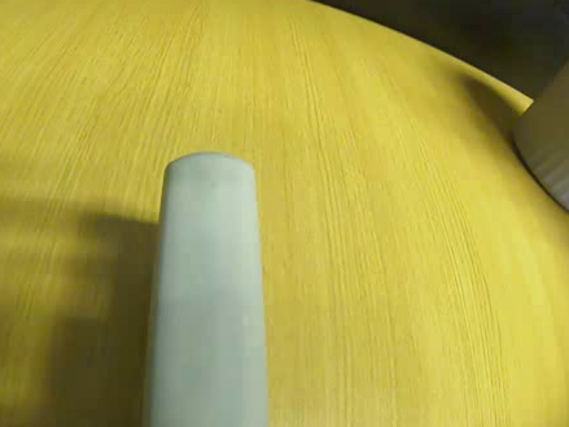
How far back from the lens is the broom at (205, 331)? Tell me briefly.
Roughly 11.2 centimetres.
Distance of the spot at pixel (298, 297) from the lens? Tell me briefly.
The camera is 24.1 centimetres from the spot at pixel (298, 297).
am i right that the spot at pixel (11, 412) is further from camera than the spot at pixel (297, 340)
No
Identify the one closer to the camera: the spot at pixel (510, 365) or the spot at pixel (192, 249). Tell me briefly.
That's the spot at pixel (192, 249).
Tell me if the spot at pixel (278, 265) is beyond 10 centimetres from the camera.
Yes
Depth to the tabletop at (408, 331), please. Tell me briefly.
The tabletop at (408, 331) sits about 25.6 centimetres away.
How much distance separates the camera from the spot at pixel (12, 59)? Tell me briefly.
Around 29.1 centimetres.
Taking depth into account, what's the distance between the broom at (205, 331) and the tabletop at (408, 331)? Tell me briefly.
That's roughly 18.5 centimetres.
